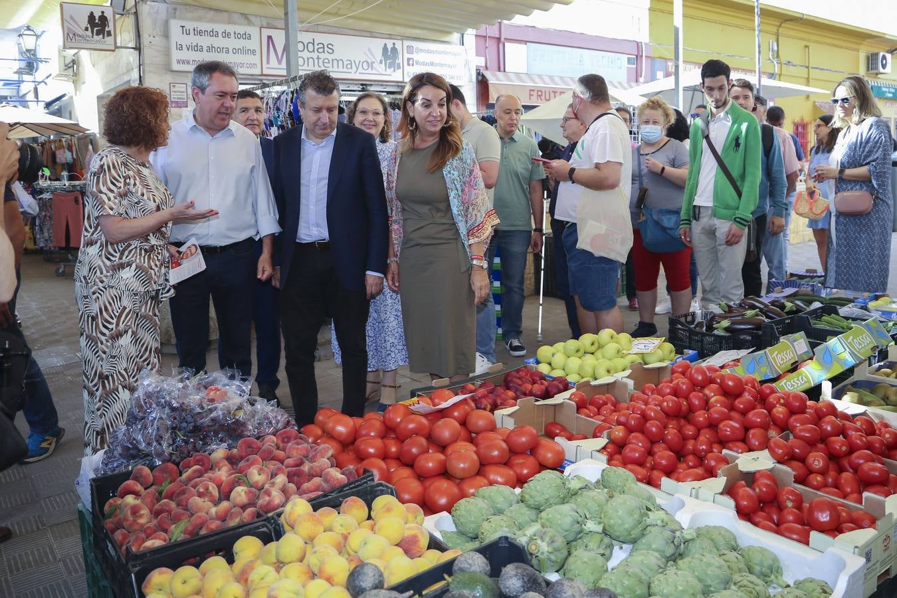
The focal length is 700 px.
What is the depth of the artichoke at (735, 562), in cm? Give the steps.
Edges: (719, 553), (748, 573)
True span ≈ 7.5 cm
Span in the image = √((748 − 719)² + (573 − 553)²) = 35 px
Depth = focal length × true span ÷ span in the image = 700 × 7.5 ÷ 35 = 150.0 cm
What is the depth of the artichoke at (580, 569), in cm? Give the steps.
Edges: (567, 558), (605, 574)
True span ≈ 8.5 cm
Span in the image = √((605 − 567)² + (574 − 558)²) = 41 px
Depth = focal length × true span ÷ span in the image = 700 × 8.5 ÷ 41 = 145.1 cm
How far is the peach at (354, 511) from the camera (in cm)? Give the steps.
Edges: (341, 502), (368, 516)
True span ≈ 6.9 cm
Span in the image = √((368 − 341)² + (516 − 502)²) = 30 px
Depth = focal length × true span ÷ span in the image = 700 × 6.9 ÷ 30 = 161.0 cm
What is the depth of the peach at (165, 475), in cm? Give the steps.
Edges: (152, 474), (179, 474)
True span ≈ 7.3 cm
Span in the image = 179 − 152 = 27 px
Depth = focal length × true span ÷ span in the image = 700 × 7.3 ÷ 27 = 189.3 cm
